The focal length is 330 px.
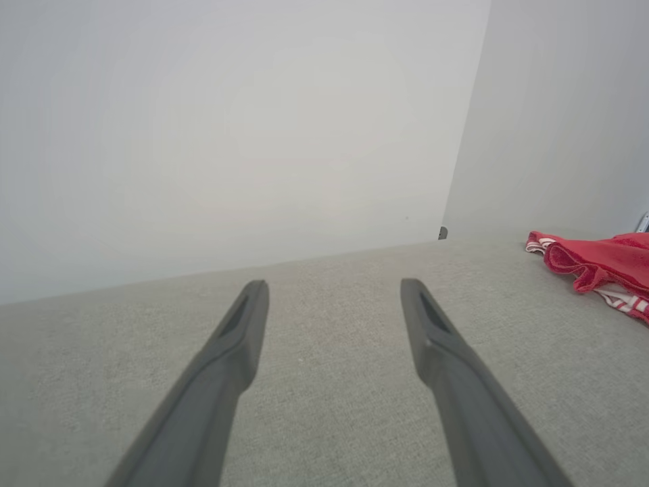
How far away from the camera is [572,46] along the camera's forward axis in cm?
68.1

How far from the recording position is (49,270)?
21.90 inches

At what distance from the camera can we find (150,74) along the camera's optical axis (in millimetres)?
465

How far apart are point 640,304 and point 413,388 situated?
27.1 centimetres

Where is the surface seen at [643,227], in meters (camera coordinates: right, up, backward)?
(1.182, 0.058, -1.141)

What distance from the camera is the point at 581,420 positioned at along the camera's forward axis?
220 millimetres

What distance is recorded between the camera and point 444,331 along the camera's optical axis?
80mm

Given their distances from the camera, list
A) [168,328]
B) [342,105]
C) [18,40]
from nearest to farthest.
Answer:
[168,328] → [18,40] → [342,105]

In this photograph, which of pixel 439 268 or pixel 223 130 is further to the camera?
pixel 223 130

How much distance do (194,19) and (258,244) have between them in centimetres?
37.7

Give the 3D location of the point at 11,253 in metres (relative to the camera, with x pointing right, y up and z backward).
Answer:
(-0.495, -0.017, -0.526)

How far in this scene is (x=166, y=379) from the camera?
0.247 meters

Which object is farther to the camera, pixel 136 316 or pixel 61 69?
pixel 61 69

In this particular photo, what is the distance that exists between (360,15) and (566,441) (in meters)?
0.585

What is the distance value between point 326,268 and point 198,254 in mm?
329

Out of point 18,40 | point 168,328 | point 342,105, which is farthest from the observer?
point 342,105

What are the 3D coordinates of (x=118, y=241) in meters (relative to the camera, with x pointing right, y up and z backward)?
(-0.348, 0.003, -0.570)

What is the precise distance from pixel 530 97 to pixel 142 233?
842mm

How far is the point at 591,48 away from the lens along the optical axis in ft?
2.289

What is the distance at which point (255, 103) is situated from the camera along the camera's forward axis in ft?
1.741

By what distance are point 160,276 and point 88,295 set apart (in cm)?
25.8

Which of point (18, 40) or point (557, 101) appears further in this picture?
point (557, 101)

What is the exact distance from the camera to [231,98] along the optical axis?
51.6cm
